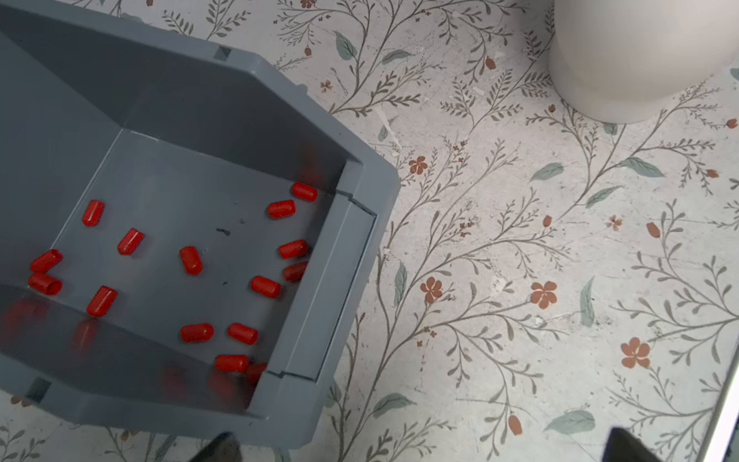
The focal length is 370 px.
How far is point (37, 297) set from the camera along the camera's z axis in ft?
0.886

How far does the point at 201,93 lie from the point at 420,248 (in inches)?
6.05

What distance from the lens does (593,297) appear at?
226 mm

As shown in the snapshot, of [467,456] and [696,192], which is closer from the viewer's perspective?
[467,456]

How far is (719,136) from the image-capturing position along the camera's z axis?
242 millimetres

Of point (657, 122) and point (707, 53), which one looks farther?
point (657, 122)

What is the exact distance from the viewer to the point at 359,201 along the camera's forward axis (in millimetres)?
207

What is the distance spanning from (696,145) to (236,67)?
303 millimetres

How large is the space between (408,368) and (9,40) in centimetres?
28.9

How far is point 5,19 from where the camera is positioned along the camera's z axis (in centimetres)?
21.6

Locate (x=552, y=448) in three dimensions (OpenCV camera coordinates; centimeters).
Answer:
(10.9, 12.0, 20.5)

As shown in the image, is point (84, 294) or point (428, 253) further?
point (84, 294)

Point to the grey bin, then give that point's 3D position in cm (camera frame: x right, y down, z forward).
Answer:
[339, 277], at (-1.5, 2.4, 20.2)

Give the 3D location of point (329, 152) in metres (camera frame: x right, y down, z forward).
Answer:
(-0.021, -0.041, 0.214)

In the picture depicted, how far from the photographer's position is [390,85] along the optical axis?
0.303 metres

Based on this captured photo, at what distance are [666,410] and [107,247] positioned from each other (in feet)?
1.266

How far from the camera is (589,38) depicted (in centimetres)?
21.5

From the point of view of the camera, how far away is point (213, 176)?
0.299m
